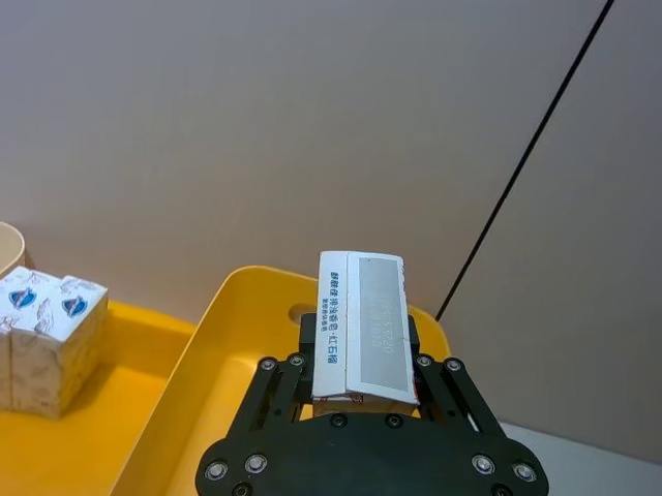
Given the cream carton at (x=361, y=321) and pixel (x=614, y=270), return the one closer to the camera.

It looks like the cream carton at (x=361, y=321) is nearer.

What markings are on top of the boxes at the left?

Blue logos and thin line drawings

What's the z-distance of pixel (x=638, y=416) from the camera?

Its depth is about 42.7 cm.

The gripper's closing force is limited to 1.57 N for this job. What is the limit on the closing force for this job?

The closing force is limited to 1.57 N.

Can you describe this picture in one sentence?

A black gripper holds a small white box with Chinese writing over a yellow bin, with patterned boxes off to the left and a plain grey surface behind.

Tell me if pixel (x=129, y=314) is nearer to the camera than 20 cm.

No.

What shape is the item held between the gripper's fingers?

A rectangular box

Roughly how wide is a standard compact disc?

A standard compact disc is about 12 centimetres across.

